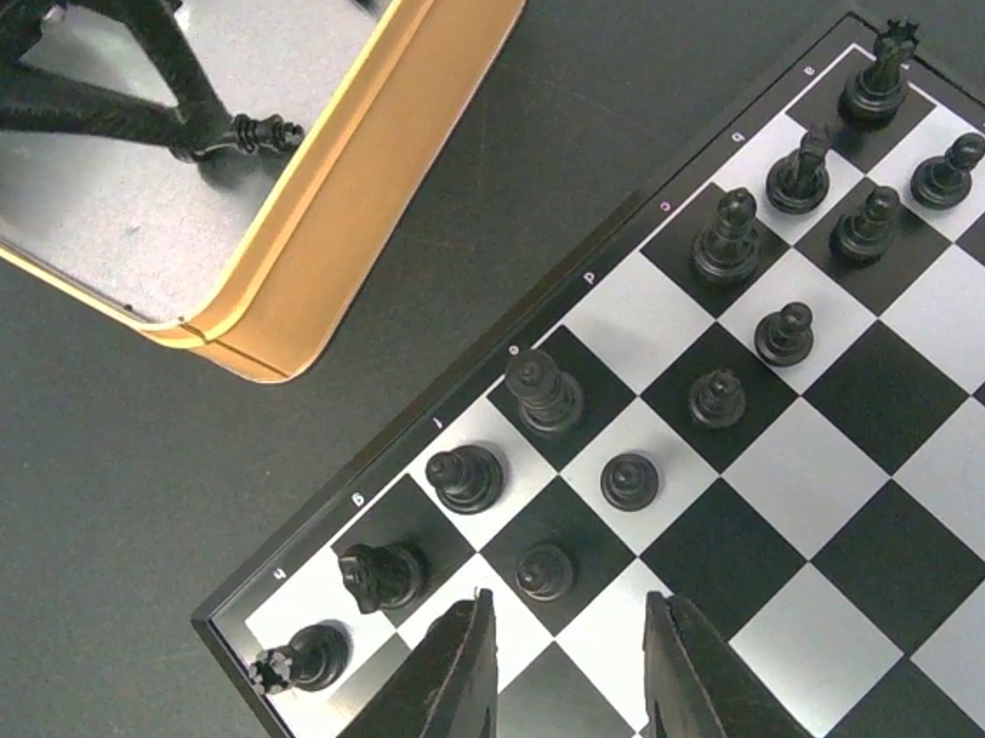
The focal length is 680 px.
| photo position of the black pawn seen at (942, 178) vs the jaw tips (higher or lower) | Higher |
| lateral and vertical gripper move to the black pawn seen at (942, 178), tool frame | Right 10.4 centimeters, then up 4.4 centimeters |
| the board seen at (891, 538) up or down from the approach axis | Down |
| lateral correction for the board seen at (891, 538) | Right |
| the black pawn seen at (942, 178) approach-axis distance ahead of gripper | 12.6 centimeters |
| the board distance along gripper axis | 7.3 centimeters |
